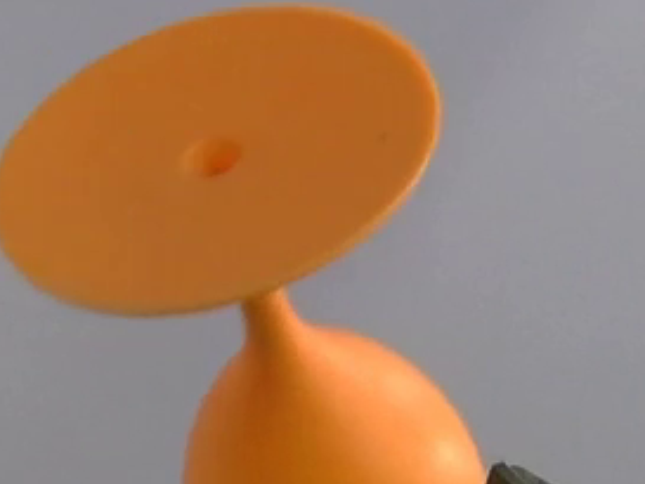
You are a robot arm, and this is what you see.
Question: Please compare the surface at (445,147) and the surface at (251,386) and say which is nearer to the camera.
Answer: surface at (251,386)

Question: Say the depth of the surface at (398,265). Report lengths in metres. Just the number.
Answer: 0.646

Question: Camera-to-surface at (639,400) range (metres)? Just the number.
Answer: 0.637

Question: For this image, determine the depth of the surface at (365,251). Report lengths in metres. Just the number.
Answer: 0.647

Question: How far from the camera would you say the surface at (643,34) is (metres)? Just the number.
Answer: 0.624

Question: Camera-to-surface at (457,334) range (metres)? Just the number.
Answer: 0.645

